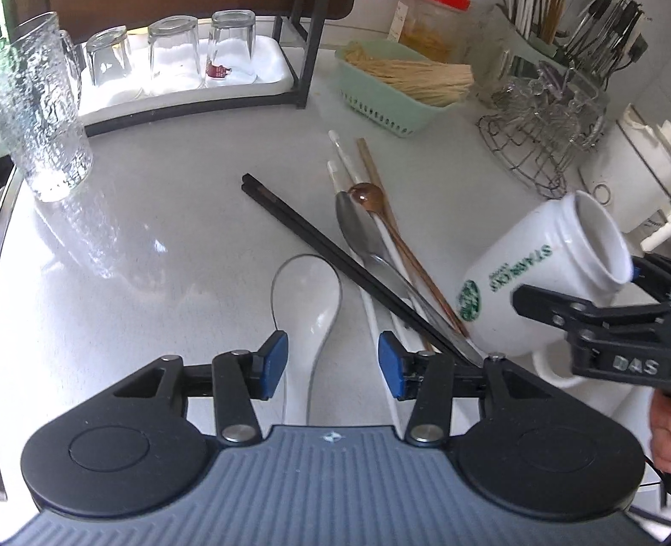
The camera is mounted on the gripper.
Q: Checking: how far is pixel (414,221) from my camera right now?
A: 27.0 cm.
Q: From where this photo was taken, how far away is pixel (447,69)?
A: 27.3 cm.
Q: From where this photo was taken, how far away is pixel (256,77)?
A: 31.3 cm.
Q: Based on this photo, what's the distance between pixel (414,221) and pixel (390,412)?
A: 16.0 cm.
Q: I'd like the distance from the camera to pixel (89,341).
A: 16.3 cm.
Q: From this vantage point, how far off is pixel (309,41)?
A: 23.8 cm.
Q: From where this photo was taken, how far away is pixel (390,412)?
A: 19.1 cm.
Q: What is the true 3D distance from pixel (132,179) to pixel (256,77)?
A: 19.1 cm.
